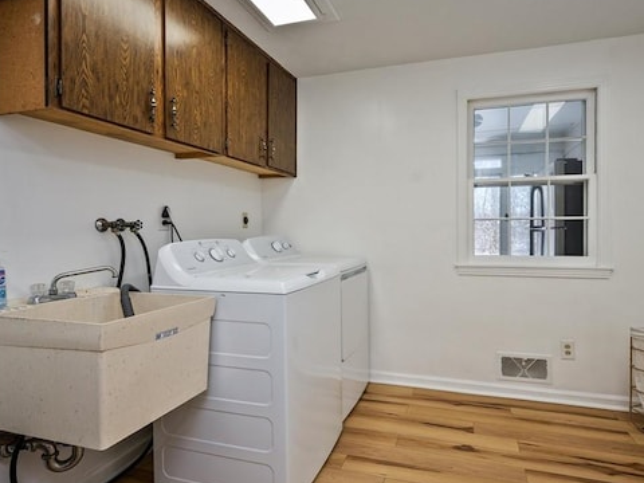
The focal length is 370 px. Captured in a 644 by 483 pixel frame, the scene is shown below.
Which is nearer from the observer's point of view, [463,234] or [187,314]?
[187,314]

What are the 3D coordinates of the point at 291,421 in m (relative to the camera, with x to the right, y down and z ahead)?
(-0.11, 0.72, 1.48)

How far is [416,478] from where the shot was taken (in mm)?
1647

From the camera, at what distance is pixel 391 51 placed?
7.69ft

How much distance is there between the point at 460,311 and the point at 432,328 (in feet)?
0.75

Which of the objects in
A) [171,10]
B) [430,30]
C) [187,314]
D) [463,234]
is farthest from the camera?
[463,234]

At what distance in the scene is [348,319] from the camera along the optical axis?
7.14ft

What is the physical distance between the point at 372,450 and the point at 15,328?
62.4 inches

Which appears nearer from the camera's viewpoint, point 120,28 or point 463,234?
point 120,28

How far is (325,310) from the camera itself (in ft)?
5.90

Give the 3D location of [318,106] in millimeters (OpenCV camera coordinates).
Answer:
(-12, -1030, 2791)

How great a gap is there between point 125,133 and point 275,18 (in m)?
1.01

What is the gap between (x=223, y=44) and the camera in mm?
1990

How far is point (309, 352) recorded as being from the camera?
5.34 feet

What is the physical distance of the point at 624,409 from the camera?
211cm

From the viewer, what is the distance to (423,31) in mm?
2081

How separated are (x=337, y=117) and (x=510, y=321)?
1.90 meters

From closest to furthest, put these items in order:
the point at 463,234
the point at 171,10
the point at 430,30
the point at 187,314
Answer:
the point at 187,314
the point at 171,10
the point at 430,30
the point at 463,234

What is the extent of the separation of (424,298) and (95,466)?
6.54 feet

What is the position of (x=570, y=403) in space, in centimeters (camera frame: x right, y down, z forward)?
(160, 103, 222)

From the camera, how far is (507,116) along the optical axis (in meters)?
2.43

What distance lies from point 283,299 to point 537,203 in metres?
1.93
